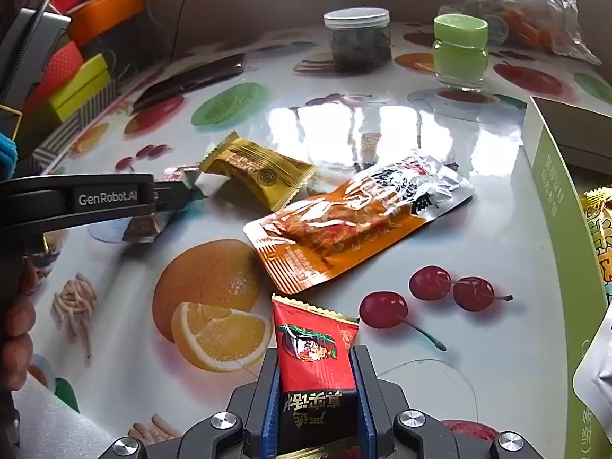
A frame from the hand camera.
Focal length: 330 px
When the wrist drifts left in the image from above the yellow packet located at x=269, y=173, is it going toward or away from the small green jar located at x=461, y=56?
a: away from
b: toward
a

Would pushing the red-and-black snack packet located at x=319, y=410 toward the small green jar located at x=461, y=56 send it rightward in this image?
a: yes
b: no
a

In OpenGL-style texture coordinates with v = 0 at the bottom of the image, which has the smaller v, the red-and-black snack packet located at x=319, y=410 or the small green jar located at x=461, y=56?
a: the small green jar
b: the red-and-black snack packet
b

If the only one of the red-and-black snack packet located at x=319, y=410 and the white lid located at x=351, y=17 left unmoved is the one nearest the lens, is the red-and-black snack packet located at x=319, y=410 left unmoved?
a: no
b: yes
b

If y counts upward from the bottom of the image, does min(y of the white lid located at x=351, y=17, y of the red-and-black snack packet located at x=319, y=410) equal the y of the white lid located at x=351, y=17?
a: yes
b: no
b

